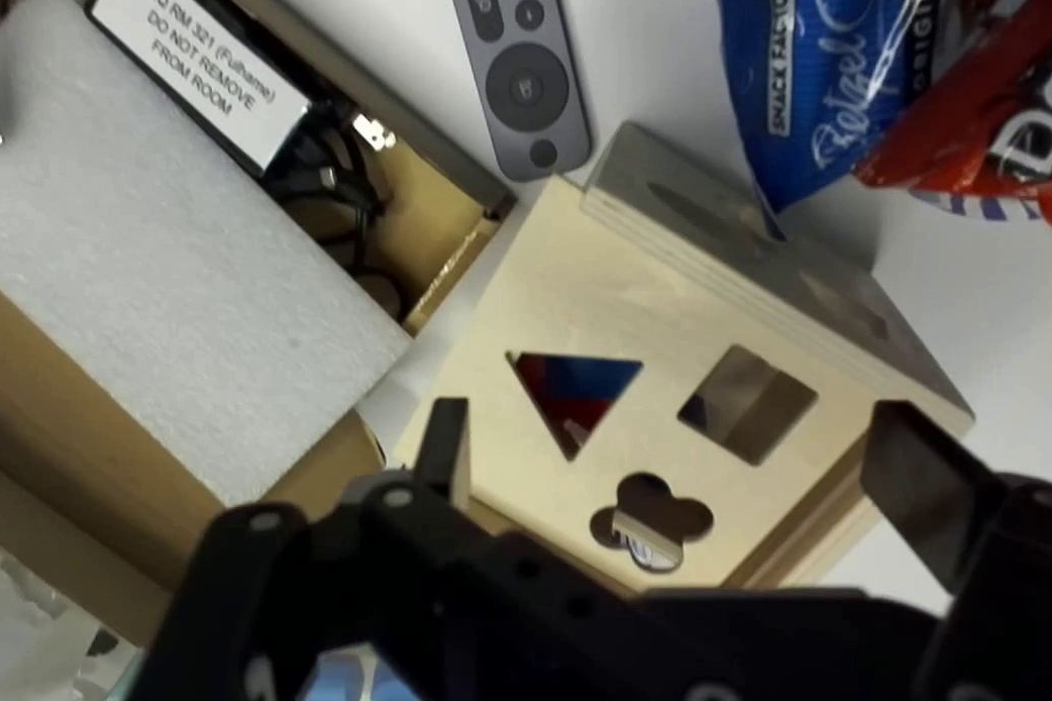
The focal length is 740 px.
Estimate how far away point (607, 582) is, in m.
0.297
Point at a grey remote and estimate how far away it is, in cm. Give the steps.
Position in the image: (525, 128)
Opposite edges: (475, 80), (571, 56)
Apparent size = √((571 - 475)² + (80 - 56)²) = 99 px
Physical size ≈ 4.6 cm
Distance from the camera = focal length · physical size / apparent size = 740 · 4.6 / 99 = 34.4 cm
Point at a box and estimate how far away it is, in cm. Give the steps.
Position in the image: (677, 359)
Opposite edges: (494, 277), (871, 521)
Apparent size = √((871 - 494)² + (521 - 277)²) = 449 px
Physical size ≈ 15.2 cm
Distance from the camera = focal length · physical size / apparent size = 740 · 15.2 / 449 = 25.1 cm
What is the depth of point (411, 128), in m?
0.351
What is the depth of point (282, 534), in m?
0.104
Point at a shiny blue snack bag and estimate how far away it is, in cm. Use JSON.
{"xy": [826, 32], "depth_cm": 25.1}
